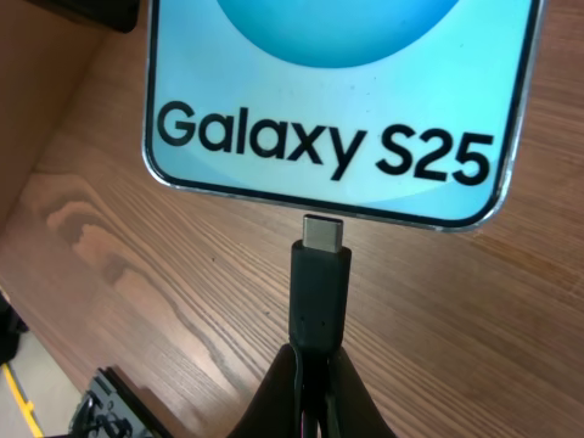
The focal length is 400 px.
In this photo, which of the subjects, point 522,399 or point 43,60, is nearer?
point 522,399

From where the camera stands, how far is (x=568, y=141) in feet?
1.137

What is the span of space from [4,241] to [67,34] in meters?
0.383

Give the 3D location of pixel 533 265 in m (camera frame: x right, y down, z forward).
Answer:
(0.214, 0.041, 0.336)

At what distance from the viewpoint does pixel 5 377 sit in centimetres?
181.7

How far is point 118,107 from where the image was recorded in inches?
26.52

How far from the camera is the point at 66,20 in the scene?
2.251 ft

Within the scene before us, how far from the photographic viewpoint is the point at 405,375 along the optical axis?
36.3 centimetres

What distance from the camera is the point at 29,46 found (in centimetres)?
66.3

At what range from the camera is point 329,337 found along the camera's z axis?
0.085 m

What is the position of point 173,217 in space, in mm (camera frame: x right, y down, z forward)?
(-162, -3, 552)

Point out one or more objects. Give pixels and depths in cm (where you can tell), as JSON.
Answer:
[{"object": "phone", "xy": [342, 110]}, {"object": "charger plug", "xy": [321, 286], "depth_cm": 8.3}]

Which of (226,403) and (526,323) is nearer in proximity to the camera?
(526,323)

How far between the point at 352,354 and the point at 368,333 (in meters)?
0.026

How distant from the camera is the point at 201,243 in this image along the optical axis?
1.695 ft

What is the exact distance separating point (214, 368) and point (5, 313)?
5.885 ft

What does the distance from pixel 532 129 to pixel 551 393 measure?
23.6 cm
